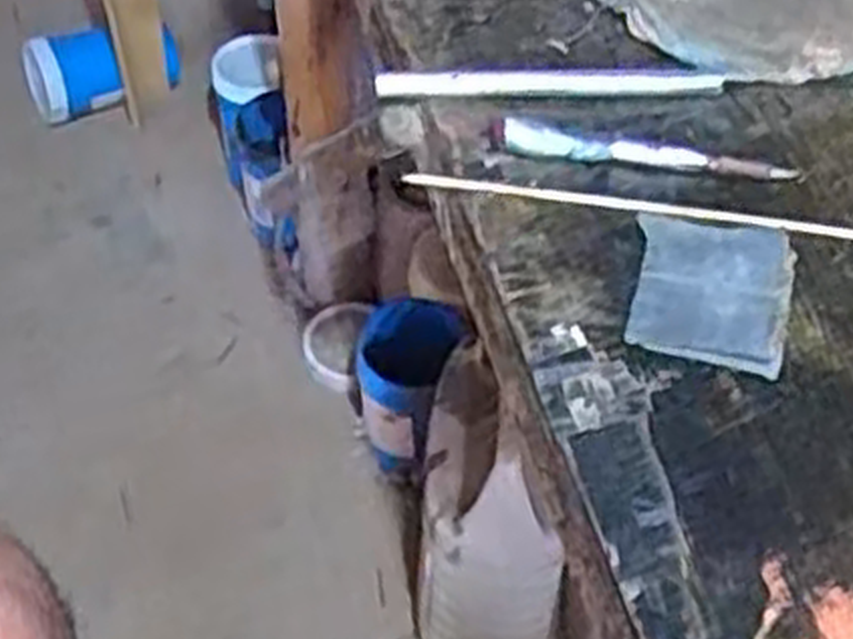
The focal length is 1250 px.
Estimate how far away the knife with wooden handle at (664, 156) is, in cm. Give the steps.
Edges: (493, 128), (796, 181)
Physical size ~ 13.7 cm
Size in pixels = sqrt((796 - 493)**2 + (181 - 128)**2) = 308 px
Distance = focal length * physical size / size in pixels = 1250 * 13.7 / 308 = 55.6 cm
